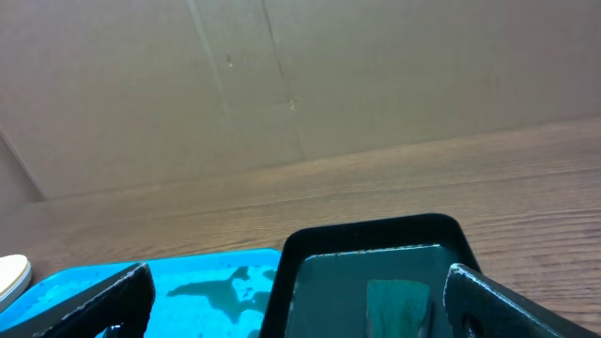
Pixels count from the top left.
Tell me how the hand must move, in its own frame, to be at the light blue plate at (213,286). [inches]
Left 4.1 inches; down 8.5 inches; forward 8.1 inches.

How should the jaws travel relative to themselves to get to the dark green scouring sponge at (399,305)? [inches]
Right 3.3 inches; down 5.4 inches; forward 4.3 inches.

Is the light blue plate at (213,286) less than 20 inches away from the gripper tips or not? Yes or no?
Yes.

